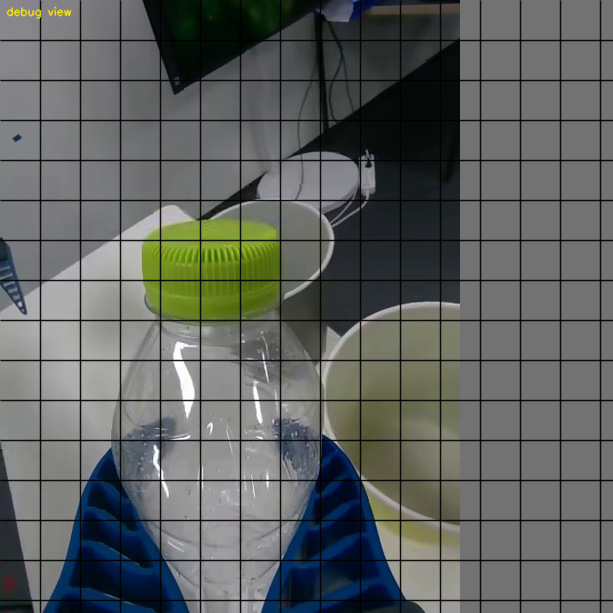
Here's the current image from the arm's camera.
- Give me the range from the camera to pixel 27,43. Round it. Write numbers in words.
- One hundred thirty-seven centimetres.
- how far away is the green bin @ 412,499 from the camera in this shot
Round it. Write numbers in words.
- Forty-nine centimetres.
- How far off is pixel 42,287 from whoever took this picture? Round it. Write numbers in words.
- One hundred centimetres.
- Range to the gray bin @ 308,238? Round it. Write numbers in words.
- Fifty-six centimetres.
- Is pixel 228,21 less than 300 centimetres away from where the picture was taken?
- Yes.
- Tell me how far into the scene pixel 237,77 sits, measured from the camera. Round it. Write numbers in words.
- One hundred ninety-four centimetres.
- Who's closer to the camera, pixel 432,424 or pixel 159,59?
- Pixel 432,424.
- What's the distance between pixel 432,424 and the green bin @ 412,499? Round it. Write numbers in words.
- Ten centimetres.
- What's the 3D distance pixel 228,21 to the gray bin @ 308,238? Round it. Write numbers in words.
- One hundred thirty-five centimetres.
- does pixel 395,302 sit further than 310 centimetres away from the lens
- No.
